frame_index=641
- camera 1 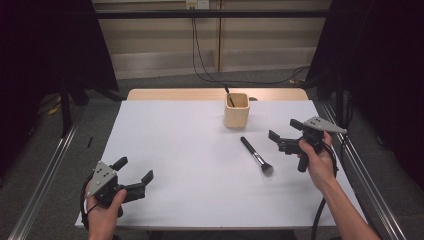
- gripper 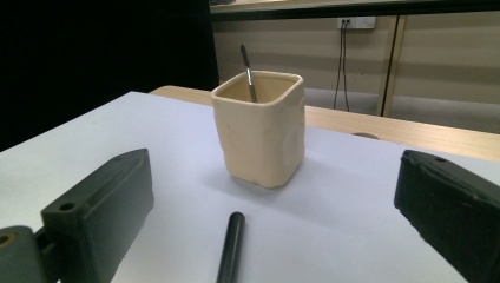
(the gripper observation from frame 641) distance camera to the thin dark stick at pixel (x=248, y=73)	11.9 in
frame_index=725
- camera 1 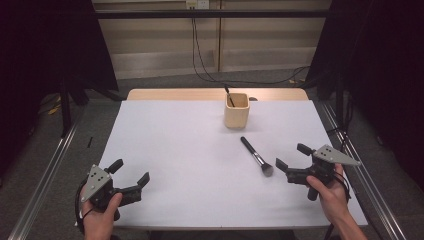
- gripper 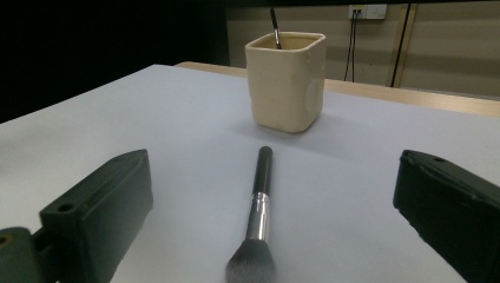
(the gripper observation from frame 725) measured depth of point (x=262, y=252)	6.9 in
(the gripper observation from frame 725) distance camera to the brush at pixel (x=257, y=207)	8.6 in
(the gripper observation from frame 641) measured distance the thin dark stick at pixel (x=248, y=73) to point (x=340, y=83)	50.1 in
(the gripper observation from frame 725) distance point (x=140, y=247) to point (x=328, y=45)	58.2 in
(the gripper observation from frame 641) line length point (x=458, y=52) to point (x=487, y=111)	12.5 in
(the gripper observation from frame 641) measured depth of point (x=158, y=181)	12.9 in
